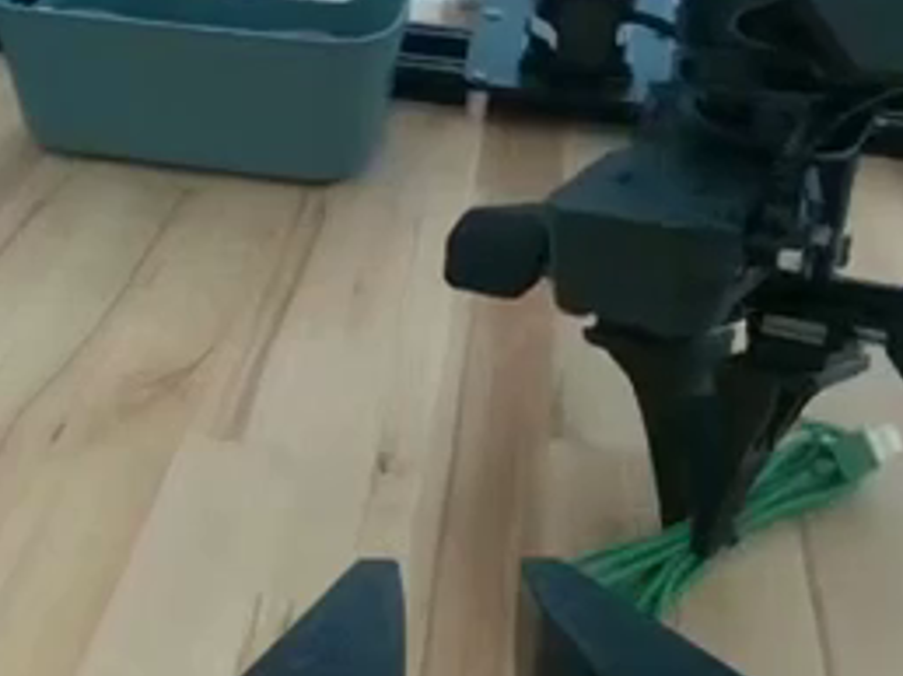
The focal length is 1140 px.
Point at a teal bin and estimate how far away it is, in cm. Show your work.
Location: (169, 75)
Endpoints: (0, 35), (390, 72)
Apparent size = sqrt((390 - 0)^2 + (72 - 35)^2) = 392 px
True size ≈ 19.5 cm
Depth = focal length * true size / apparent size = 1140 * 19.5 / 392 = 56.7 cm
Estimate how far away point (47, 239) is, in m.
0.532
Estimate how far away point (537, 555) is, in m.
0.387
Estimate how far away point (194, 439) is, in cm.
42.5
